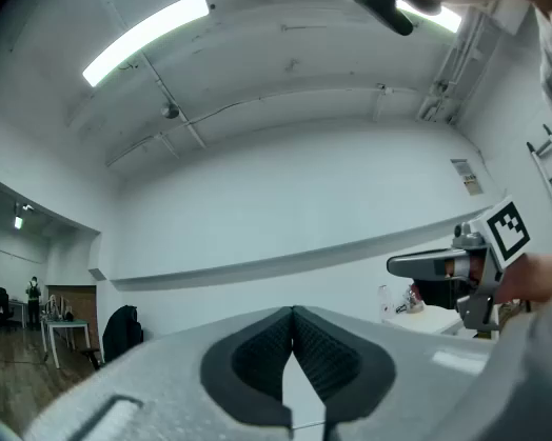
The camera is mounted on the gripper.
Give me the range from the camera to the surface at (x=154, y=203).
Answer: The camera is 187 cm from the surface at (x=154, y=203).
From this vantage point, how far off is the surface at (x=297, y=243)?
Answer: Somewhere near 134 cm.
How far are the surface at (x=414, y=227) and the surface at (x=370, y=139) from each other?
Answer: roughly 118 cm
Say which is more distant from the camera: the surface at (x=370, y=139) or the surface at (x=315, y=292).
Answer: I think the surface at (x=370, y=139).
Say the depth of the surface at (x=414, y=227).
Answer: Looks like 119 cm.
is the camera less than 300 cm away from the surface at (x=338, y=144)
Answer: Yes
